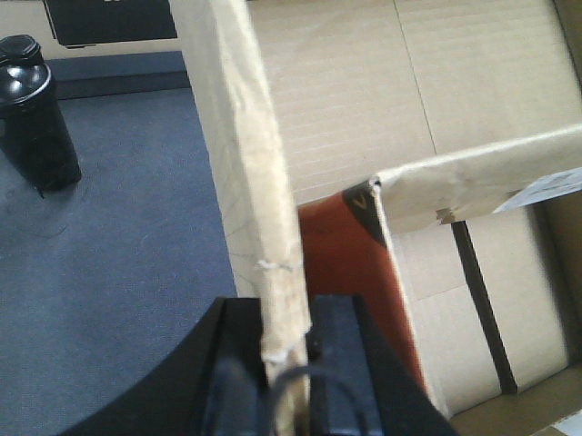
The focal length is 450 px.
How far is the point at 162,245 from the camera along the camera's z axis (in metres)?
0.560

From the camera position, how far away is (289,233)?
0.092 metres

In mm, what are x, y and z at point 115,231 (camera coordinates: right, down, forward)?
(-215, 42, 585)

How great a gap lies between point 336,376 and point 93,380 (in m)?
0.460

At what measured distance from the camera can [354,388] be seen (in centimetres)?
7.2

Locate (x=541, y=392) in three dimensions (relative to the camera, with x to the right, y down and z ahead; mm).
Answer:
(168, 125, 290)

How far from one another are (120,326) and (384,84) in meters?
0.387

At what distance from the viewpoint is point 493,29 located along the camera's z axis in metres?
0.334

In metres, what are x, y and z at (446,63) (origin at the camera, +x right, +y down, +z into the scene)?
(0.118, -0.097, 0.320)

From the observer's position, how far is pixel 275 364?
80 millimetres

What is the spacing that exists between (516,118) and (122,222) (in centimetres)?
47.4

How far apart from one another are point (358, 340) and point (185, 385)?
0.032m

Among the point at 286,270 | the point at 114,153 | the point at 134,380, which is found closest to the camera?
the point at 286,270

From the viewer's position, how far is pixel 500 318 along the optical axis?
29.9 centimetres

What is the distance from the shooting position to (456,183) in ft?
0.585

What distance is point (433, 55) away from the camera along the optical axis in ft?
1.042

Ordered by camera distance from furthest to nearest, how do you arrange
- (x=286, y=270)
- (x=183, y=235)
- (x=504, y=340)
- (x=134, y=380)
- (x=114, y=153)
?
1. (x=114, y=153)
2. (x=183, y=235)
3. (x=134, y=380)
4. (x=504, y=340)
5. (x=286, y=270)

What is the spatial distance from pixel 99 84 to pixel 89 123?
3.02 inches

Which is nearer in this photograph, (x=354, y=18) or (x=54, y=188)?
(x=354, y=18)

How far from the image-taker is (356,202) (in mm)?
147

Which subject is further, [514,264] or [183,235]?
[183,235]

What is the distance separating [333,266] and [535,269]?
21.6cm
